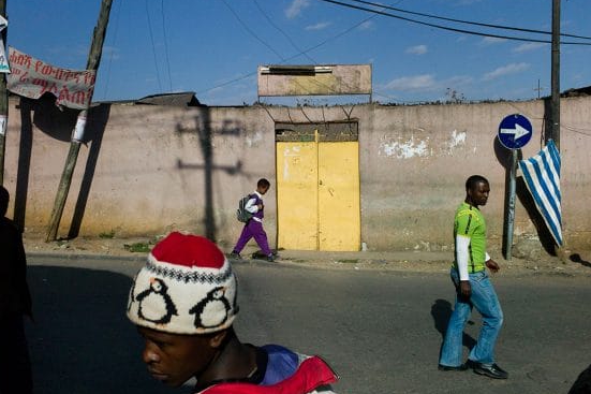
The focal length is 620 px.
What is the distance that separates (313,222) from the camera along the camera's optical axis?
1293 cm

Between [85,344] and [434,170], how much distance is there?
8.66 m

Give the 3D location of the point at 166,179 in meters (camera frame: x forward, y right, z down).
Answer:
(13.09, -2.73, -0.36)

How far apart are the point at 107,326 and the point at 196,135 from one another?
6877mm

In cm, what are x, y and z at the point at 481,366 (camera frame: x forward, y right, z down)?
(554, 166, 152)

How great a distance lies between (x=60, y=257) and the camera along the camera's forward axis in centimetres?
1100

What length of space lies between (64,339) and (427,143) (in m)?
8.76

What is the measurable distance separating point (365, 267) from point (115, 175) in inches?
222

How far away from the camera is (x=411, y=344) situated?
6494 mm

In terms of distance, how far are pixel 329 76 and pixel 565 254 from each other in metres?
6.29

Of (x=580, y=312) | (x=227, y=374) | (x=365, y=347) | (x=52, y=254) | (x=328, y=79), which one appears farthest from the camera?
(x=328, y=79)

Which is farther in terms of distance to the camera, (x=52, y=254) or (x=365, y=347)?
(x=52, y=254)

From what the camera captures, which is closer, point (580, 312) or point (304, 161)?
point (580, 312)

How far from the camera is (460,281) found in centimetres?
543

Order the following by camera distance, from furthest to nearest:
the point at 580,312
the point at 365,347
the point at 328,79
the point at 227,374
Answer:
the point at 328,79, the point at 580,312, the point at 365,347, the point at 227,374

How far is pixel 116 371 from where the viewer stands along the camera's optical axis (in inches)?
214

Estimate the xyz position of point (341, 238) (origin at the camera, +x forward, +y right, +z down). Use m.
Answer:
(12.98, 0.97, 0.88)

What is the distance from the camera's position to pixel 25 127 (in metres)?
12.7

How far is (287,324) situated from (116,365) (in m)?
2.16

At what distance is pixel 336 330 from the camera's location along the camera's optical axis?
6.95m

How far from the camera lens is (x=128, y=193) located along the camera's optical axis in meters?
13.0

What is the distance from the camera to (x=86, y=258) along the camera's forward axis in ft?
36.1

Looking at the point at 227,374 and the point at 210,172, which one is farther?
the point at 210,172
